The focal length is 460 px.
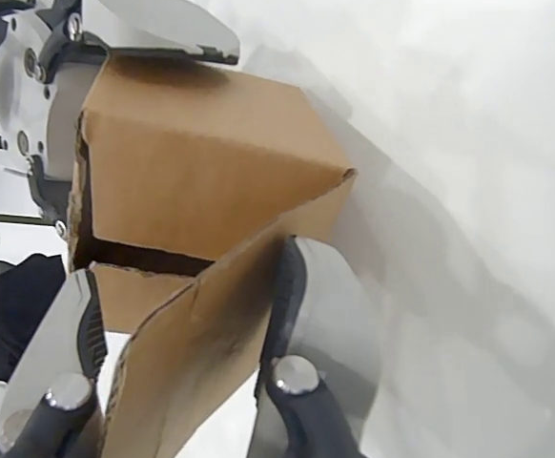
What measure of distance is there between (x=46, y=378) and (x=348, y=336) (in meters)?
0.063

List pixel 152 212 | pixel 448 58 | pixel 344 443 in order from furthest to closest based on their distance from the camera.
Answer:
pixel 448 58, pixel 152 212, pixel 344 443

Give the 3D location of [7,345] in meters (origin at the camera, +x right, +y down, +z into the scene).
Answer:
(-0.458, 0.196, 0.699)

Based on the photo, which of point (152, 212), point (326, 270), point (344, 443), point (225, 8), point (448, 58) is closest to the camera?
point (344, 443)

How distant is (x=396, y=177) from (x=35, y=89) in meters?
0.144

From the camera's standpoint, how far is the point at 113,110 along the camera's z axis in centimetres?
11.9

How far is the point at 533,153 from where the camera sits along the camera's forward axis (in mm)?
136

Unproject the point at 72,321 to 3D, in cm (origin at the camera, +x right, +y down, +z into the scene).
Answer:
(-4.7, 2.1, 9.8)

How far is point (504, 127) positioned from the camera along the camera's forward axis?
14.2 centimetres

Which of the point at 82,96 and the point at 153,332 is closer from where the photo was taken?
the point at 153,332

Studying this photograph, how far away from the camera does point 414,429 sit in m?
0.157

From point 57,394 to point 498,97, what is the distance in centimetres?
14.2

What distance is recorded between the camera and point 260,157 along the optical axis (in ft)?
0.426

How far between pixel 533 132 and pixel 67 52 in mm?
153

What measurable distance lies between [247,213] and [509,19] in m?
0.093

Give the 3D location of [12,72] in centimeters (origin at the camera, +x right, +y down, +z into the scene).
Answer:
(-11.2, -6.8, 18.3)

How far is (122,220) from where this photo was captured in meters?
0.132

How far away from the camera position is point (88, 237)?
13.7 centimetres

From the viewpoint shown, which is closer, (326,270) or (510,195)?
(326,270)

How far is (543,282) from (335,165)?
2.52 inches

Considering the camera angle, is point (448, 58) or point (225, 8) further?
point (225, 8)

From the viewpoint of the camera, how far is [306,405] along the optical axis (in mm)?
81

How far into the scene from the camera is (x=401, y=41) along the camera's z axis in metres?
0.171
